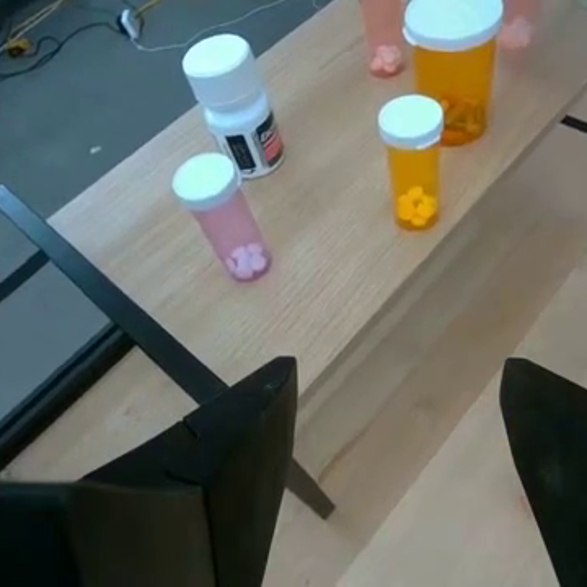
Q1. On the screen, to get to the small bottle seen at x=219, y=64, which vertical direction does the round white cap seen at x=204, y=185 need to take?
A1. up

Q2. Which way in the frame, right or left, does the round white cap seen at x=204, y=185 need to be nudged to align with the gripper?
A2. right

Q3. which way do i move the gripper sideways to line up with the small bottle?
A3. left

Q4. In the direction the gripper is pointing, would moving 2 inches leave the fingertips short of the round white cap seen at x=204, y=185?
A4. Yes.

